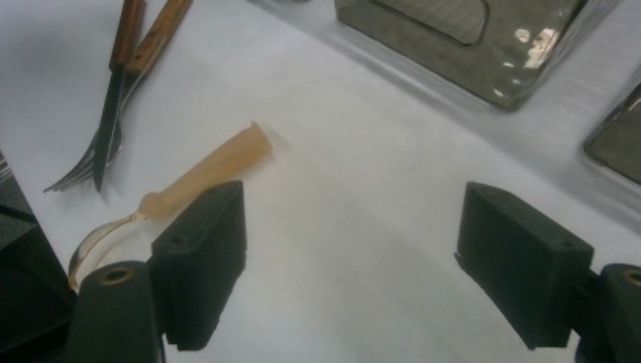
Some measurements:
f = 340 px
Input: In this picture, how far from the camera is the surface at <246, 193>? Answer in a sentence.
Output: The surface at <246, 193> is at a depth of 19.7 cm.
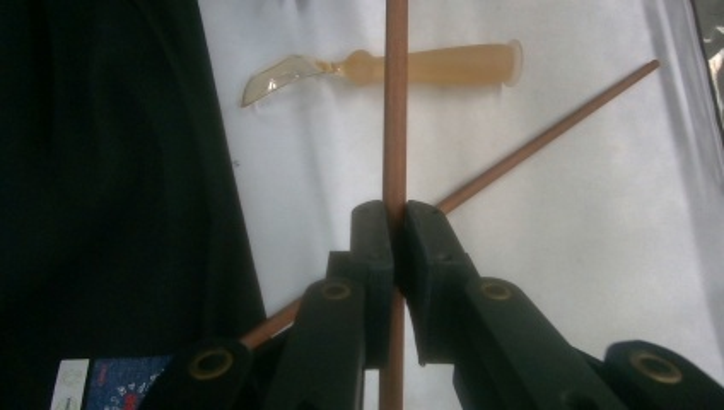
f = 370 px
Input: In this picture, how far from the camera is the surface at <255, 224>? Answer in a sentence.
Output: The surface at <255, 224> is at a depth of 17.3 cm.
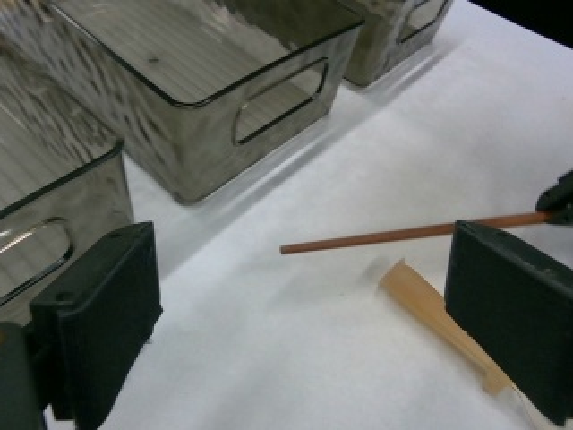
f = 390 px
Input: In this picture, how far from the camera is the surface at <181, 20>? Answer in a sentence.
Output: The surface at <181, 20> is at a depth of 34.9 cm.
